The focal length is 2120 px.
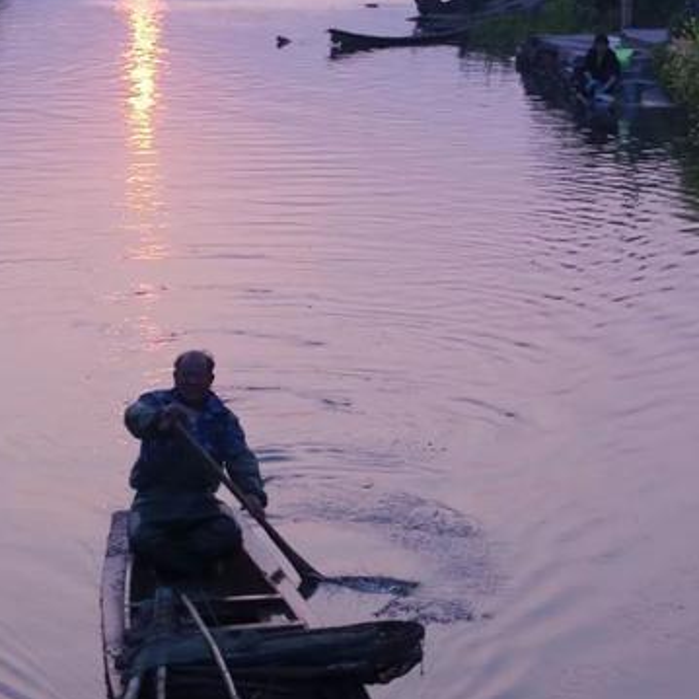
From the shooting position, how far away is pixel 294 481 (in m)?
15.5

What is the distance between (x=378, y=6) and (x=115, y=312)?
39.2 meters

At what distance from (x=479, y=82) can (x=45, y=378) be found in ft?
78.8

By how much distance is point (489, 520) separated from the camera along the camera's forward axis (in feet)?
47.7

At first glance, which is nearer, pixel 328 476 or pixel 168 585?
pixel 168 585

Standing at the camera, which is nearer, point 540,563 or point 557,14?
point 540,563

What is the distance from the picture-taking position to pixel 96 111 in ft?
116

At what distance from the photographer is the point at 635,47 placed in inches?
1509

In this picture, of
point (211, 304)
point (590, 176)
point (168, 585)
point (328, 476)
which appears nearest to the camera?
point (168, 585)

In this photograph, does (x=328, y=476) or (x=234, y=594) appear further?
(x=328, y=476)

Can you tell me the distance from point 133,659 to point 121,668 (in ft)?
0.59

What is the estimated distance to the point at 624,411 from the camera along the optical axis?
17253 millimetres

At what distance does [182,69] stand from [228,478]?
30.6 m

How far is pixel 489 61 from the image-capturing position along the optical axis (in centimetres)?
4520

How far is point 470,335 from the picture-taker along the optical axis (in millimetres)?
19919

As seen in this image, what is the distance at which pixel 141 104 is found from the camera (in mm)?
36428

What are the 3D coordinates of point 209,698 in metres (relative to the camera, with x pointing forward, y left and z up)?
(10.06, 0.67, -1.66)

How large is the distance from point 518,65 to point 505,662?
105 feet

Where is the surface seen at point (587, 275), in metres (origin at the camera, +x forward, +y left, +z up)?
(22.64, -2.54, 0.79)

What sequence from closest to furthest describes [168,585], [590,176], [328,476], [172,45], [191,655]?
[191,655] < [168,585] < [328,476] < [590,176] < [172,45]

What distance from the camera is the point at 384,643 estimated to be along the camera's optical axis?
9.89 metres

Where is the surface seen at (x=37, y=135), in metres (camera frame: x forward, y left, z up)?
(32.61, 4.79, 3.29)

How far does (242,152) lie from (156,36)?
1826 centimetres
